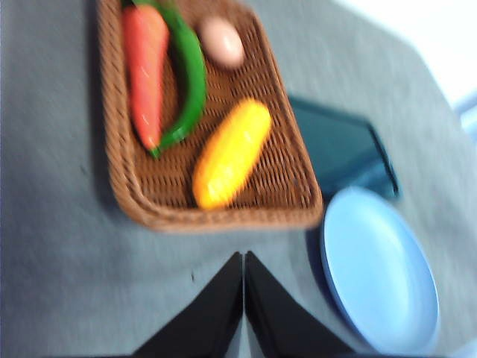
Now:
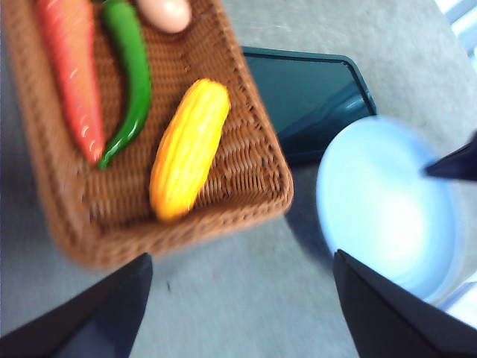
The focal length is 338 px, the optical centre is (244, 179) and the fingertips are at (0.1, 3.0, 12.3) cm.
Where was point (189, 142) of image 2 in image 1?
[233, 144]
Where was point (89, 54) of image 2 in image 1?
[159, 61]
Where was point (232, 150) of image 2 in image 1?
[266, 164]
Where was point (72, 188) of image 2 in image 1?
[133, 161]
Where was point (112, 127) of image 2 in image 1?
[166, 125]
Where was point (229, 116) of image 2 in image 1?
[268, 133]
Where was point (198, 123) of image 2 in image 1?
[243, 129]
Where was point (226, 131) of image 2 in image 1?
[263, 147]
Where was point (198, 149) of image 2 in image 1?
[241, 153]
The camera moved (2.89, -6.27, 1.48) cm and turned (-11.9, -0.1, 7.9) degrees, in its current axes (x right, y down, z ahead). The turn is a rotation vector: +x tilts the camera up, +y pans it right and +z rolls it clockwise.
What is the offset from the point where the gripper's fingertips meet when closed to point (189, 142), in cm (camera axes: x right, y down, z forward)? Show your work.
In image 1: (233, 144)
Lens distortion: small
Without the rotation = (233, 144) rotated by (11.9, 0.1, -7.9) degrees = (223, 73)
Shift in y = 73 - 142 = -69 px
Pixels from centre = 73 - 179 = -106 px
Depth = (focal length × move down - pixels from centre × move ahead) / shift = (338 × (-6.27) - (-106) × 1.48) / (-69) = (-2119.26 - (-156.88)) / (-69) = -1962.38 / (-69) = 28.4 cm
Right of the camera = (x - centre x) × depth / focal length = (189 - 244) × 28.4 / 338 = -4.6 cm
Down from the camera = (y - centre y) × depth / focal length = (142 - 179) × 28.4 / 338 = -3.1 cm
From the fingertips = (right, down, depth) - fingertips = (-4.6, -3.1, 28.4) - (0.1, 3.0, 12.3) = (-4.7, -6.1, 16.1) cm
Would the fingertips close on that exact spot? no
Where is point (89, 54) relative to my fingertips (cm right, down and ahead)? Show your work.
In image 1: (159, 61)
Lens distortion: small
Without the rotation = (159, 61) rotated by (11.9, 0.1, -7.9) degrees = (129, -10)
Shift in y = -10 - 54 = -64 px
Pixels from centre = -10 - 179 = -189 px
Depth = (focal length × move down - pixels from centre × move ahead) / shift = (338 × (-6.27) - (-189) × 1.48) / (-64) = (-2119.26 - (-279.72)) / (-64) = -1839.54 / (-64) = 28.7 cm
Right of the camera = (x - centre x) × depth / focal length = (89 - 244) × 28.7 / 338 = -13.2 cm
Down from the camera = (y - centre y) × depth / focal length = (54 - 179) × 28.7 / 338 = -10.6 cm
From the fingertips = (right, down, depth) - fingertips = (-13.2, -10.6, 28.7) - (0.1, 3.0, 12.3) = (-13.3, -13.6, 16.4) cm
Would the fingertips close on that exact spot? no
